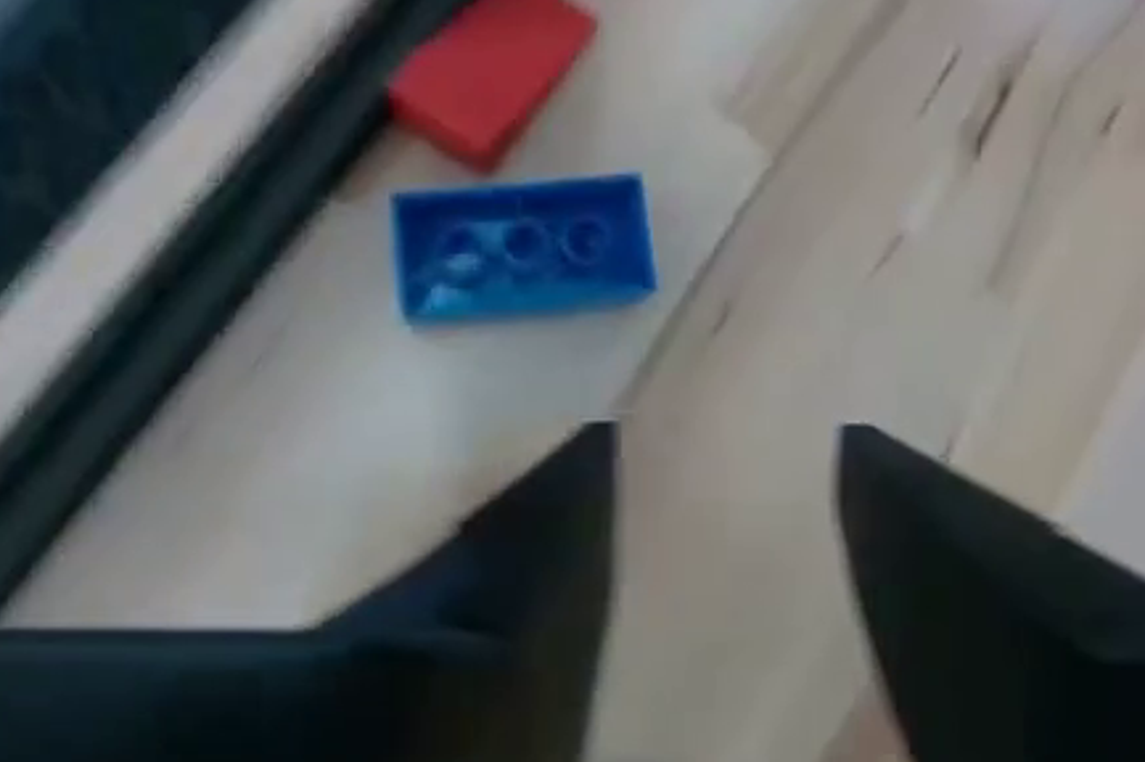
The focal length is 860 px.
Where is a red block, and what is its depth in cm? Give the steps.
Position in the image: (474, 83)
Edge pixels: (444, 28), (544, 102)
Apparent span = sqrt((544 - 444)^2 + (102 - 28)^2) = 124 px
Real span: about 3.3 cm
Distance = focal length * real span / apparent span = 860 * 3.3 / 124 = 22.9 cm
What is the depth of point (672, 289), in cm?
24.7
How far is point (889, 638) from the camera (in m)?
0.087
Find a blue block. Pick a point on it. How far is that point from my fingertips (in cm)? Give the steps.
Where the fingertips would meet: pixel (730, 456), depth: about 11.0 cm
Blue block: pixel (527, 247), depth: about 22.2 cm
Ahead = object depth - fingertip depth = 22.2 - 11.0 = 11.2 cm
Right of the fingertips: about -4.2 cm
Down from the fingertips: about -3.4 cm
Distance = sqrt(ahead^2 + right^2 + down^2) = sqrt(11.2^2 + (-4.2)^2 + (-3.4)^2) = 12.4 cm
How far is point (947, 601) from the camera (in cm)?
7.3
